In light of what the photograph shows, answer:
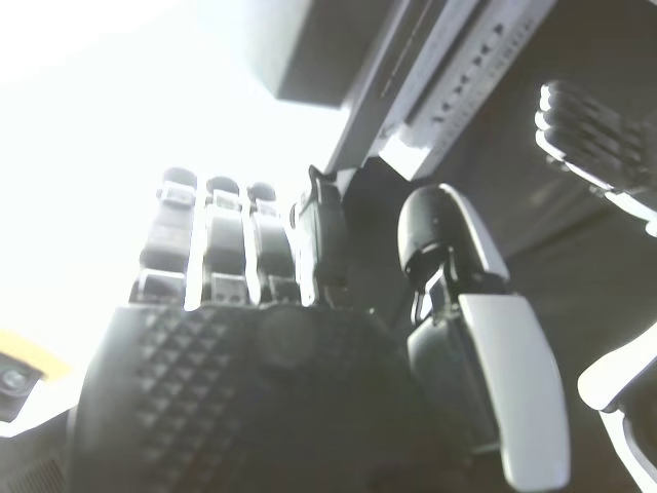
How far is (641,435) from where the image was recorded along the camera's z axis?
1.760 ft

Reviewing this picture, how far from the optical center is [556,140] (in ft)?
1.069

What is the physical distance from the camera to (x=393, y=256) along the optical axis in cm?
117.5

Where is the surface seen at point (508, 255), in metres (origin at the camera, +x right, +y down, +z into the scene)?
(0.494, -0.046, 0.992)

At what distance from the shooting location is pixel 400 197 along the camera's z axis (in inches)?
43.85

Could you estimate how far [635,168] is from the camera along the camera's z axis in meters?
0.338

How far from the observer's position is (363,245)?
1.169 metres

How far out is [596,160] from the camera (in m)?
0.331

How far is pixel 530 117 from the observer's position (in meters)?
0.847

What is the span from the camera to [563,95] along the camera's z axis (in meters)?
0.334

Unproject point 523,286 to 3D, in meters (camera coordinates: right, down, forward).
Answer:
(0.539, 0.044, 0.997)
